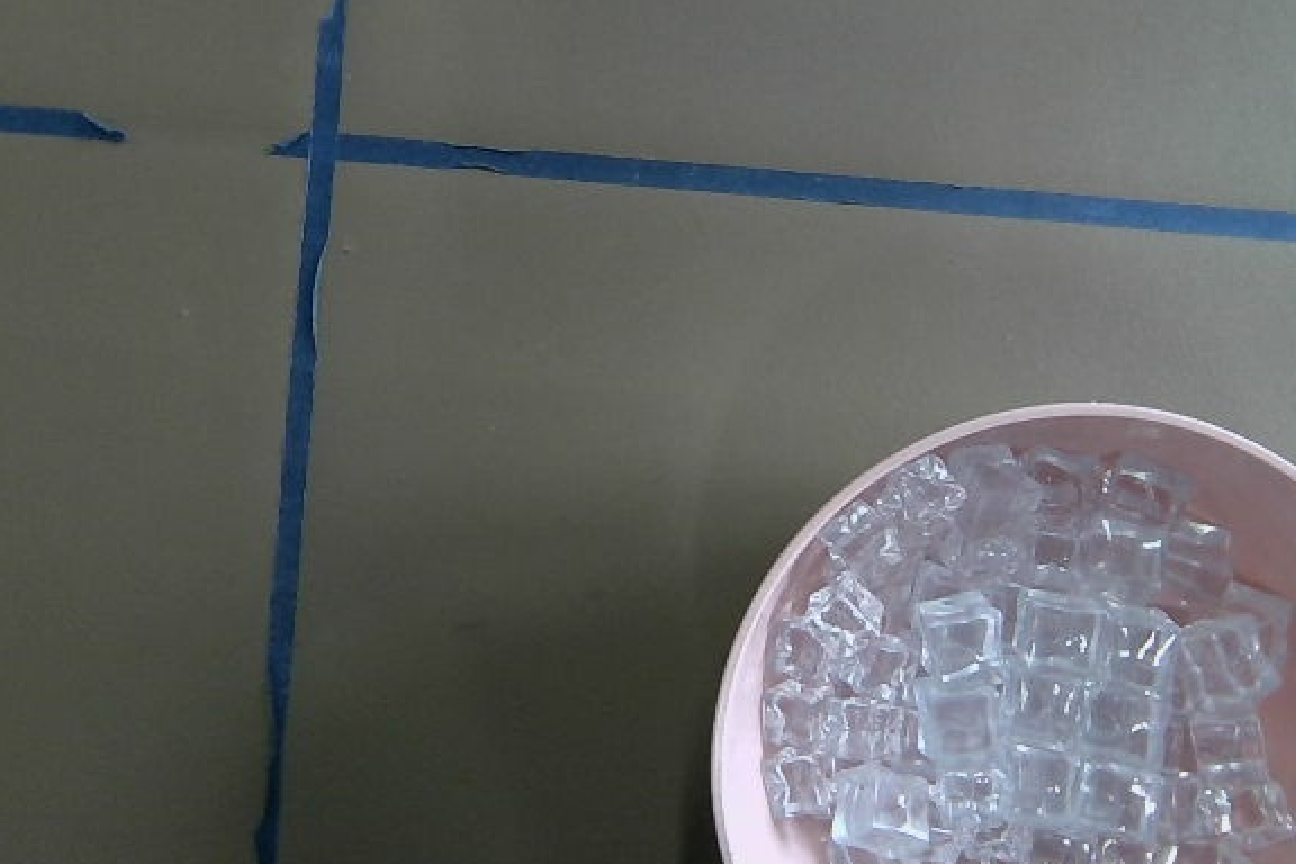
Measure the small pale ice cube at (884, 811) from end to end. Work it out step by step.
Physical size ~ 2.9 cm
Edges: (835, 811), (928, 811)
Size in the image = 928 - 835 = 93 px
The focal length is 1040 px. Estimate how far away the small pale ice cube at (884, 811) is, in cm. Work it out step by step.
Depth = focal length * physical size / size in the image = 1040 * 2.9 / 93 = 32.4 cm
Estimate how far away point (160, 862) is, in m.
0.393
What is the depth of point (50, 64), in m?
0.382
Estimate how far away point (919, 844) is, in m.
0.327
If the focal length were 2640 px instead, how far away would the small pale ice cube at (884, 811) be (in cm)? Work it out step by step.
Depth = focal length * physical size / size in the image = 2640 * 2.9 / 93 = 82.3 cm
